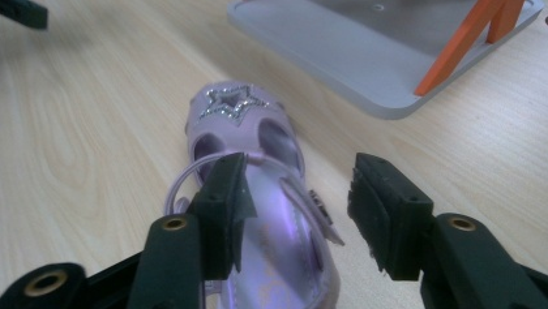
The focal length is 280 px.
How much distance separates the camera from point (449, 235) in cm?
6.2

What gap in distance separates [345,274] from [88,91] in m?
0.259

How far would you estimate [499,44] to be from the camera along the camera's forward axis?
262 mm

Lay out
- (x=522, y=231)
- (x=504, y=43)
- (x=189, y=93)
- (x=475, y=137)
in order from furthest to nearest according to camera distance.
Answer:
(x=504, y=43)
(x=189, y=93)
(x=475, y=137)
(x=522, y=231)

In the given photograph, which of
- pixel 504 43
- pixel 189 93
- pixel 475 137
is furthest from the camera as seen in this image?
pixel 504 43

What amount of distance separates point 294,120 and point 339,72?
63 mm

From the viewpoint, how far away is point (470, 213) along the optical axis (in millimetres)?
168

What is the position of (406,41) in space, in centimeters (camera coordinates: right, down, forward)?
(12.4, -10.7, 26.5)

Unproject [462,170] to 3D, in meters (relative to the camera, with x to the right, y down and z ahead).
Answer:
(0.124, 0.010, 0.186)

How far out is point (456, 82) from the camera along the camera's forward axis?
0.239 m

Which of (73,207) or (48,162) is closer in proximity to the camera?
(73,207)

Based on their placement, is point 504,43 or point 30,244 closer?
point 30,244

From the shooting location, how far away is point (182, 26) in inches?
12.38

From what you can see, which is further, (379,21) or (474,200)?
(379,21)

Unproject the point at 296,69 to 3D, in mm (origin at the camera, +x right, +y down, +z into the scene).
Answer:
(21, -76, 256)

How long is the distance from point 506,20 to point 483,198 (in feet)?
0.536

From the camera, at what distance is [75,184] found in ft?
0.628

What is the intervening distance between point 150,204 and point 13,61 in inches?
10.00

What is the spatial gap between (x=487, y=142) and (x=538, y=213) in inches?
2.13

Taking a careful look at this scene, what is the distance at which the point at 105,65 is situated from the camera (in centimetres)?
27.6

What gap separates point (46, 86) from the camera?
0.261m

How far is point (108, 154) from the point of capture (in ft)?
0.674

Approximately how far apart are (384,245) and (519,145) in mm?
188
